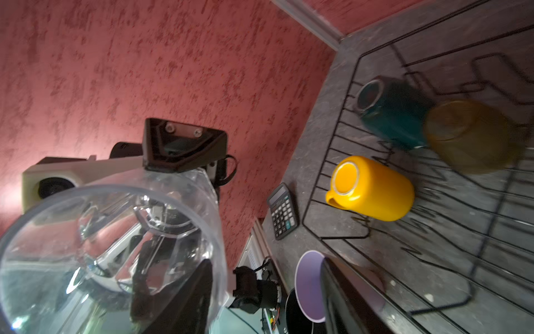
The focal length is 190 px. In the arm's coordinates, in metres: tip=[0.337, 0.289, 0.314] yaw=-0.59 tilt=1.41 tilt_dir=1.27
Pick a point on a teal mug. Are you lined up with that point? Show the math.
Teal mug: pixel (393, 112)
Going straight down, the gripper lands at: (505, 320)
Gap right in the picture ≈ 0.058 m (as if seen from straight overhead; perspective puts the point's pixel left of the landing spot)
Gap up in the picture ≈ 0.203 m
Picture right, in the arm's axes = (cos(yaw), sin(yaw)) = (cos(-0.59), sin(-0.59)) = (0.831, -0.556)
Picture up, in the arm's axes = (-sin(yaw), cos(yaw)) = (0.556, 0.831)
Move = gap right × picture right + gap up × picture up = 0.058 × (0.831, -0.556) + 0.203 × (0.556, 0.831) = (0.161, 0.136) m
Target = tip + move = (0.337, 0.289) + (0.161, 0.136) = (0.498, 0.425) m
Length of the move = √(0.161² + 0.136²) = 0.211 m
Lined up (within 0.02 m)? 0.211 ≥ 0.02, so no
